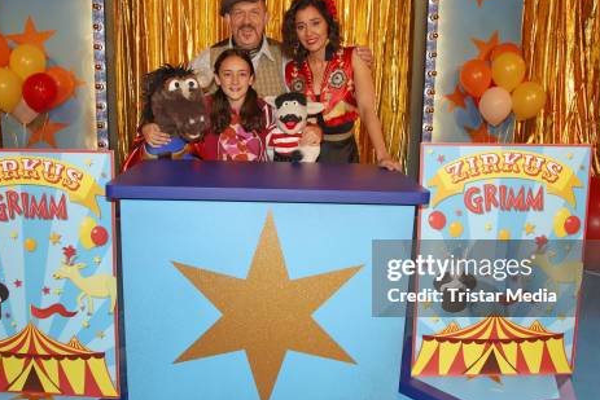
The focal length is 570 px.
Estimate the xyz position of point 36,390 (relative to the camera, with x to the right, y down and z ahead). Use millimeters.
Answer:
(-731, 530, 1586)

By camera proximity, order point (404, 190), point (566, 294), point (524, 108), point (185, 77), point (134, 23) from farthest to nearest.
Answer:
point (134, 23) → point (524, 108) → point (185, 77) → point (566, 294) → point (404, 190)

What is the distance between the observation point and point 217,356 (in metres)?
1.48

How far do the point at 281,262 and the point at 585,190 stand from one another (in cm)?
91

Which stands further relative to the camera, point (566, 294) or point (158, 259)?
point (566, 294)

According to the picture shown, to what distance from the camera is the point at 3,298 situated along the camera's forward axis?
5.10ft

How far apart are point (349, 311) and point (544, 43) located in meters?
4.07

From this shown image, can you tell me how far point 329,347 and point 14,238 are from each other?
35.1 inches

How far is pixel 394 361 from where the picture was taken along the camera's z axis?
1.52m

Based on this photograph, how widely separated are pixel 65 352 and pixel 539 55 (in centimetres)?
443

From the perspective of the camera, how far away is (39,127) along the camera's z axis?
4017 millimetres

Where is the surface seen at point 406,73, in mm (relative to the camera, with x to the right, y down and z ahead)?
(917, -1096, 4867)

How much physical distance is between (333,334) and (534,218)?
68 centimetres

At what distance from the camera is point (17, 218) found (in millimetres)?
1523

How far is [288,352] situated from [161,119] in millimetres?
1046

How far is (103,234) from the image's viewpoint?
60.0 inches

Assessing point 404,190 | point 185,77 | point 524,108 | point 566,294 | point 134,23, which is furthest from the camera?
point 134,23

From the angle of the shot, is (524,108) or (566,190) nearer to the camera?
(566,190)

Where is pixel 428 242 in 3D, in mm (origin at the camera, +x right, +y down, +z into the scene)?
(368, 122, 1628)

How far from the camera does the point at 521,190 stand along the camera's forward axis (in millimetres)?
1621

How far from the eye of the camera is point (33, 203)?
1.52m

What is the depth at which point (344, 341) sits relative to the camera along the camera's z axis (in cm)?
148

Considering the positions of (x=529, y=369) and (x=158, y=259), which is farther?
(x=529, y=369)
